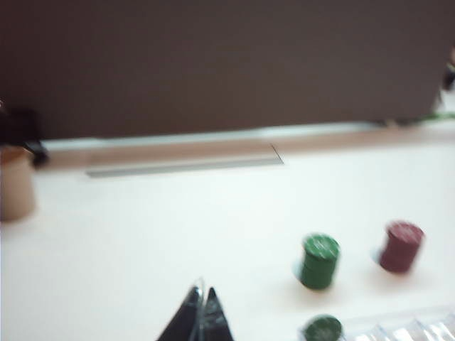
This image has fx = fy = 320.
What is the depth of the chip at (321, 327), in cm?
30.4
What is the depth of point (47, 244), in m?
0.434
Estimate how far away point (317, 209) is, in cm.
50.6
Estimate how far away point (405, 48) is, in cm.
69.3
